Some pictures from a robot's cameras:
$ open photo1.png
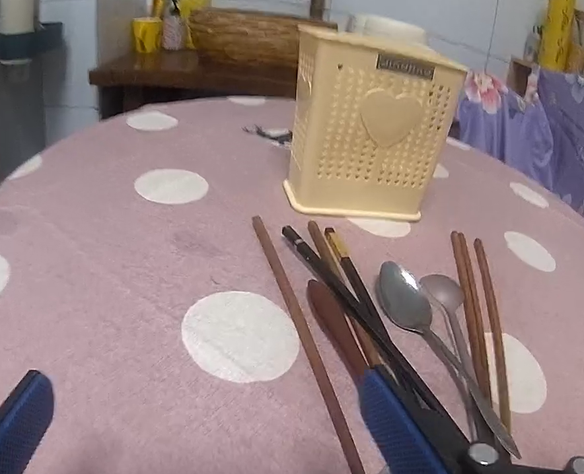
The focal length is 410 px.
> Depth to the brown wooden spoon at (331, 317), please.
approximately 24.4 centimeters
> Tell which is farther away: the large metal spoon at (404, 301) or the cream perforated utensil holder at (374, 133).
the cream perforated utensil holder
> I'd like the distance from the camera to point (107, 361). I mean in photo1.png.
approximately 19.1 centimeters
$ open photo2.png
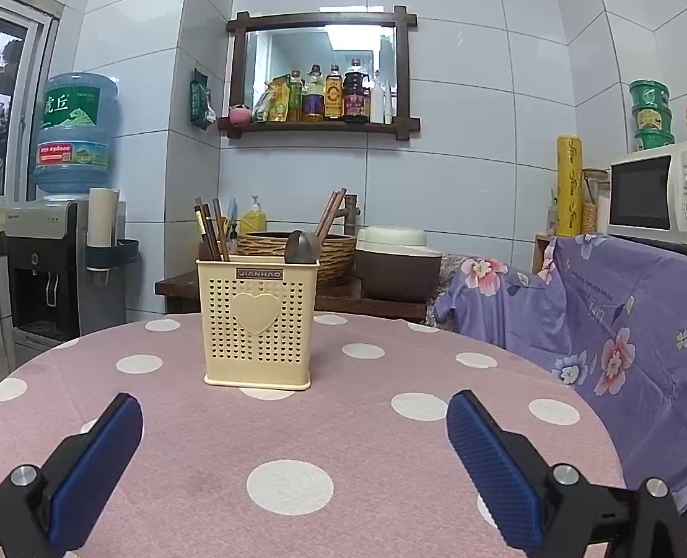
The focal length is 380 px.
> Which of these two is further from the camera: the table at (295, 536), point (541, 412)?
point (541, 412)
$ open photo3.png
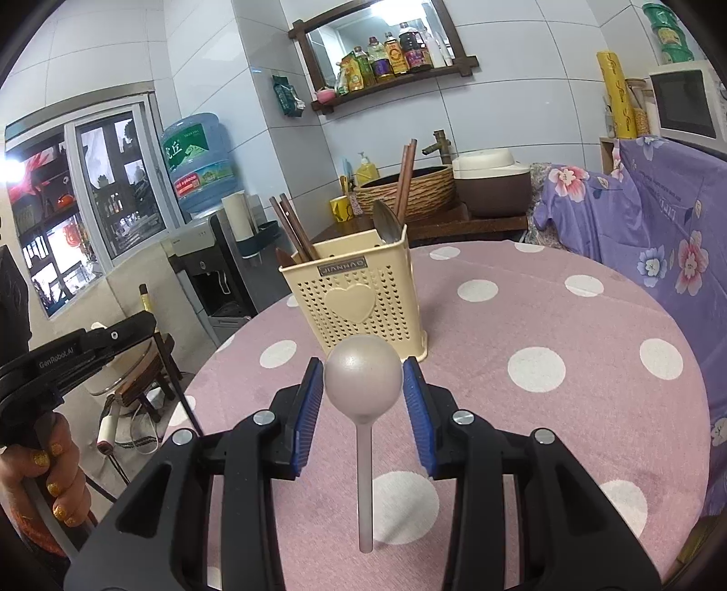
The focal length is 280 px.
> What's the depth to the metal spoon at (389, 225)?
approximately 30.0 centimeters
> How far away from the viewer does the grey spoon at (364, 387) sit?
approximately 11.6 centimeters
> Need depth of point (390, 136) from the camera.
approximately 111.6 centimeters
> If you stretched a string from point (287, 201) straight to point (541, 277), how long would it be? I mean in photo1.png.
approximately 26.9 centimeters
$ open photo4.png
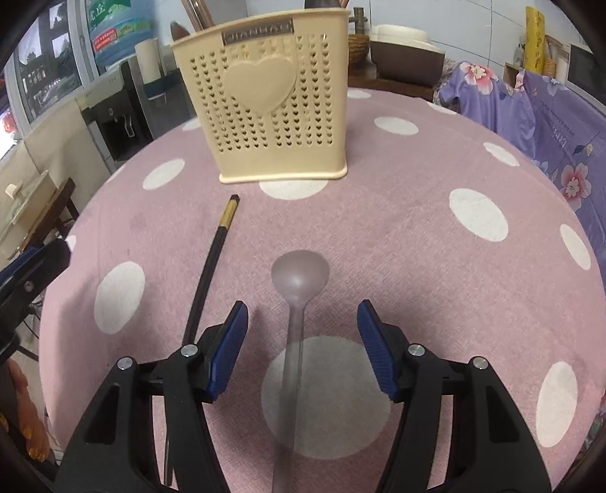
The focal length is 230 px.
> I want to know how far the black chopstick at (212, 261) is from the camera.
approximately 16.4 centimeters
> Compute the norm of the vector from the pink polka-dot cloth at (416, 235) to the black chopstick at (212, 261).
approximately 15.6 centimeters
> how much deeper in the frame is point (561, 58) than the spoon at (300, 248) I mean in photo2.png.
approximately 77.6 centimeters
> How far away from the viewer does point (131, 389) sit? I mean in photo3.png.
approximately 43.7 centimeters
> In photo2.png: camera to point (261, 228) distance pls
approximately 142.7 centimeters
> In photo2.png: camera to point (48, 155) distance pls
approximately 82.9 centimeters
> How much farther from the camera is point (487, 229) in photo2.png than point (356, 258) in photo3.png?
112.4 centimeters
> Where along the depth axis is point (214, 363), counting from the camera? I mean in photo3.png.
approximately 47.3 centimeters
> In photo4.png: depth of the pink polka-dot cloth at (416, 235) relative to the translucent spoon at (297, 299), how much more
approximately 2.4 centimeters
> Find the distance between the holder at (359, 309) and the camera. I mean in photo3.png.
approximately 31.1 centimeters
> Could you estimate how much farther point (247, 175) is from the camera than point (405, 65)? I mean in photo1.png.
approximately 10.8 centimeters
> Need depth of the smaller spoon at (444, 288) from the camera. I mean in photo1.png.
approximately 29.4 centimeters
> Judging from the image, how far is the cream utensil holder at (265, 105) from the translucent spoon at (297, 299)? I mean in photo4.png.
approximately 14.9 centimeters
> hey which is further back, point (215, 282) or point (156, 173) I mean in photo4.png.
point (156, 173)
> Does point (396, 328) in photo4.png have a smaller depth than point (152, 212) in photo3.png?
yep
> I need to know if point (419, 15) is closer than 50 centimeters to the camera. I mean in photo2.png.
nope
